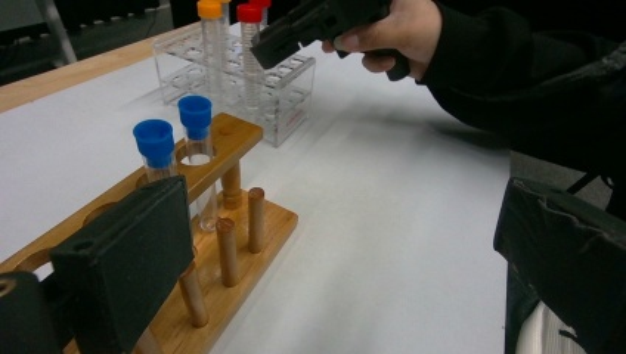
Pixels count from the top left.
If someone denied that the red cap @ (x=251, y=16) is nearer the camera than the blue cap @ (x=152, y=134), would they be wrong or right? Right.
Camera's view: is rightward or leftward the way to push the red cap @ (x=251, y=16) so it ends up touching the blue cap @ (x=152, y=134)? Leftward.
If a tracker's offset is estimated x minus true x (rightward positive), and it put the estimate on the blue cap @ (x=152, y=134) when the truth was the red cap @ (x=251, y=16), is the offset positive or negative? Negative.
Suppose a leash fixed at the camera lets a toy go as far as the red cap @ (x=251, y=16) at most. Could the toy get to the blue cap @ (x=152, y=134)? Yes.
